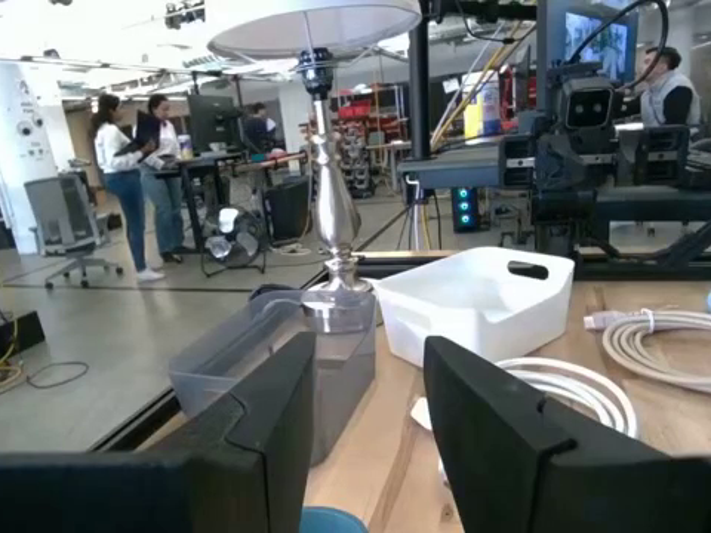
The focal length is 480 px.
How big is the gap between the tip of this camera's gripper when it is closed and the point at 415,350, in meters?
0.353

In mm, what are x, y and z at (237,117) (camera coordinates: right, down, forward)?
(-998, -1252, 3996)

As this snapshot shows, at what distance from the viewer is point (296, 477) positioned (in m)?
0.082

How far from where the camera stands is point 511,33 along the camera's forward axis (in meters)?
1.139

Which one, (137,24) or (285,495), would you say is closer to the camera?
(285,495)

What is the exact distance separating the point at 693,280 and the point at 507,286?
0.206 m

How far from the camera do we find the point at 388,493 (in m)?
0.307

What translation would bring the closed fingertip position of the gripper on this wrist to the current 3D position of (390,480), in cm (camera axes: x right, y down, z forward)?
(1.9, 12.2, 20.7)

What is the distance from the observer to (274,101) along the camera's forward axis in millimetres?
4269

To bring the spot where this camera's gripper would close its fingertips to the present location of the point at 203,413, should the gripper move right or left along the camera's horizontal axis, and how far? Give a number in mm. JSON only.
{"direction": "left", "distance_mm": 26}

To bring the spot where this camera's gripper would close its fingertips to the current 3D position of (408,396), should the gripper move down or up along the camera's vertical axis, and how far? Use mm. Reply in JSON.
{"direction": "down", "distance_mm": 87}

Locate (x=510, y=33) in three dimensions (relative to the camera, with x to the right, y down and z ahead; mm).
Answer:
(359, -545, 1143)

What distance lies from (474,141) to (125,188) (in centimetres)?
257.8

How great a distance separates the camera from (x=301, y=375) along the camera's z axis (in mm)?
84

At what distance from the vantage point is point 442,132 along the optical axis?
123.6 cm

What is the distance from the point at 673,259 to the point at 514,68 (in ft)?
2.627

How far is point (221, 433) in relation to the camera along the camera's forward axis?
0.062m

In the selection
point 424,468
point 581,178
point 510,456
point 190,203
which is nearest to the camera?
point 510,456

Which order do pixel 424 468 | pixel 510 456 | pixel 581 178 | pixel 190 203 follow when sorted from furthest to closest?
pixel 190 203 > pixel 581 178 > pixel 424 468 > pixel 510 456

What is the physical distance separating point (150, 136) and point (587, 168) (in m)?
3.057

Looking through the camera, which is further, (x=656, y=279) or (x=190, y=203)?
(x=190, y=203)

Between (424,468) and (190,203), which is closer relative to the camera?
(424,468)

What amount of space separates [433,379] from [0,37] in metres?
4.491

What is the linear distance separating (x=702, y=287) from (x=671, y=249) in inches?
4.23

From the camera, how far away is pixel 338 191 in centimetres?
62.1

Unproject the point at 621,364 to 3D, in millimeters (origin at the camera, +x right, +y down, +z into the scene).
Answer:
(210, 78, 390)

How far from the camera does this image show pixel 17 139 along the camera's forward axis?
11.326 ft
